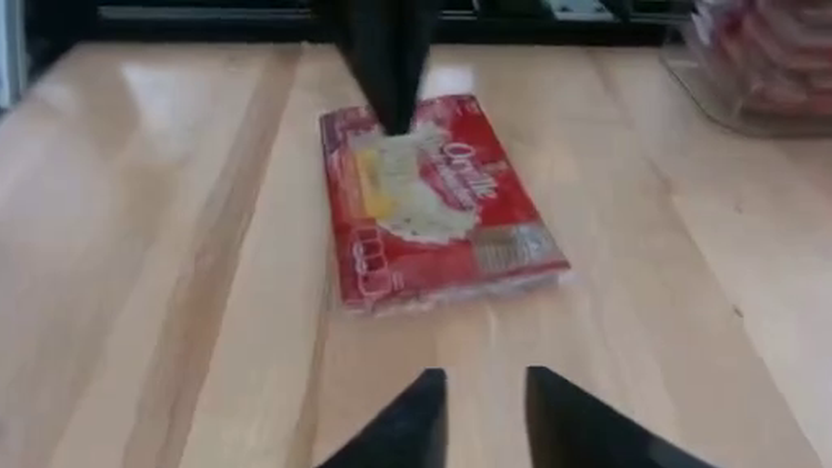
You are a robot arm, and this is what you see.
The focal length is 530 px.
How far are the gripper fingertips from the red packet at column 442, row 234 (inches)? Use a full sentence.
The separation between the fingertips and the red packet at column 442, row 234 measures 6.0 inches.
